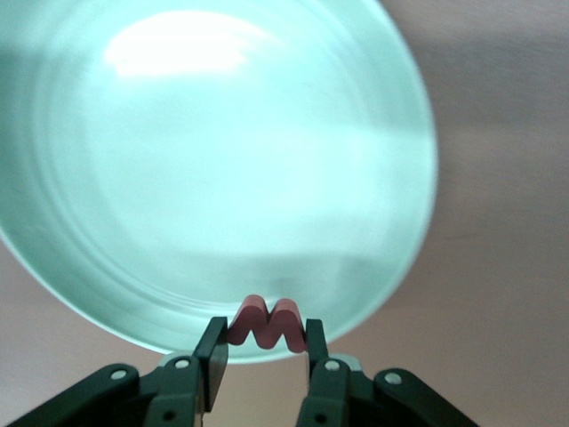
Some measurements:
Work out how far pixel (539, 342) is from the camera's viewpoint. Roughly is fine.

about 20 centimeters

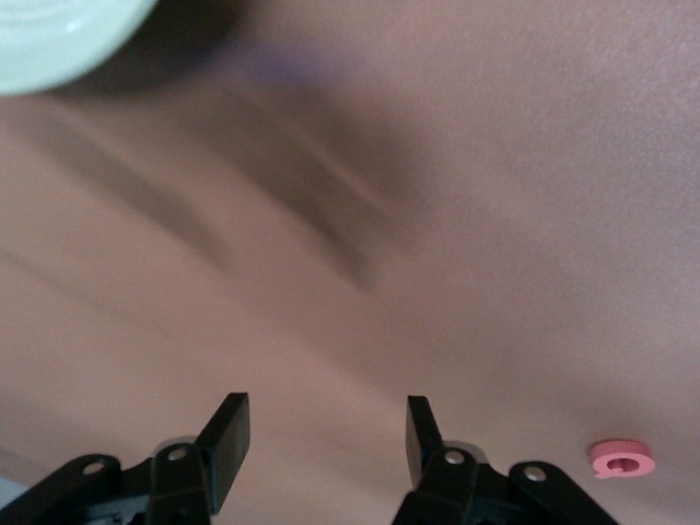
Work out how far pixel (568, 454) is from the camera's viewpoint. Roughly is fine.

about 27 centimeters

